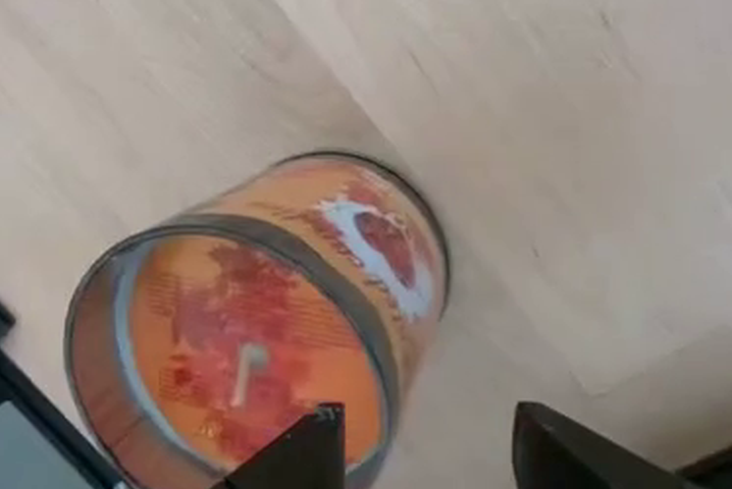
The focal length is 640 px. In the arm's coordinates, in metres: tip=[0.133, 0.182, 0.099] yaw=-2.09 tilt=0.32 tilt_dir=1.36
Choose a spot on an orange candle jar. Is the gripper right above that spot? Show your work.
Orange candle jar: at (254, 313)
Where the gripper would land: (501, 238)
Offset right in the image ≈ -0.043 m
Offset up in the image ≈ 0.007 m, after correcting for the viewing angle (in raw pixels, the point is below the landing spot)
Image right, in the arm's axes = (cos(yaw), sin(yaw)) = (cos(-2.09), sin(-2.09)) = (-0.496, -0.868)
Image up, in the arm's axes = (-sin(yaw), cos(yaw)) = (0.868, -0.496)
Move = offset right × image right + offset up × image up = -0.043 × (-0.496, -0.868) + 0.007 × (0.868, -0.496) = (0.027, 0.034) m
New position = tip + move = (0.133, 0.182) + (0.027, 0.034) = (0.160, 0.216) m
Distance to move = √(0.027² + 0.034²) = 0.043 m
Lined up (within 0.02 m)? 0.043 ≥ 0.02, so no
